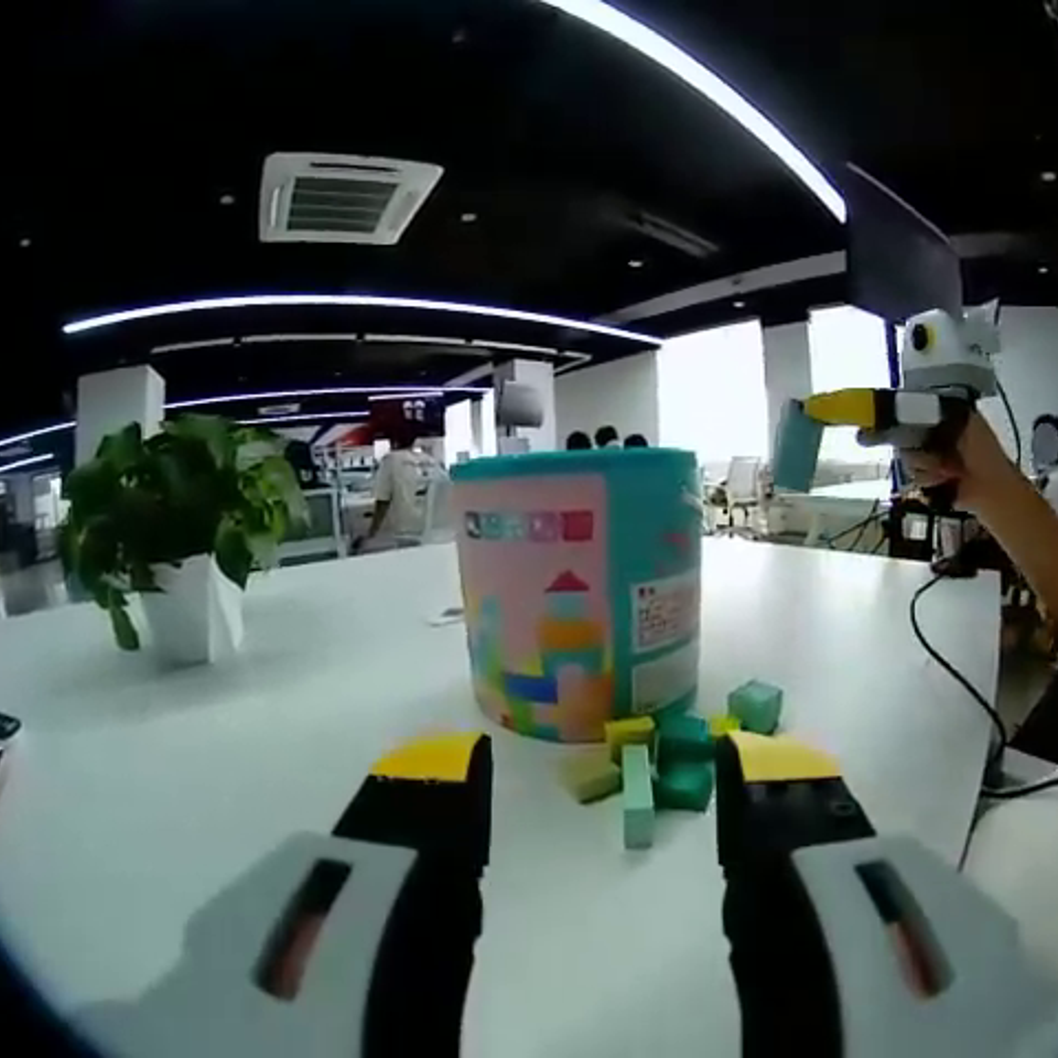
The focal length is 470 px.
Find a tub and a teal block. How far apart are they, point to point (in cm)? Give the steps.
Tub: pixel (578, 591), depth ≈ 29.1 cm
Teal block: pixel (799, 448), depth ≈ 27.4 cm
Difference in the image plane ≈ 16.8 cm
Depth difference = 29.1 - 27.4 = 1.7 cm
Distance = √(difference in the image plane² + depth difference²) = √(16.8² + 1.7²) = 16.9 cm
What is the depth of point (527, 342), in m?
5.78
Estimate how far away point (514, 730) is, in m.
0.33
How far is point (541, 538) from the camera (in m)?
0.29
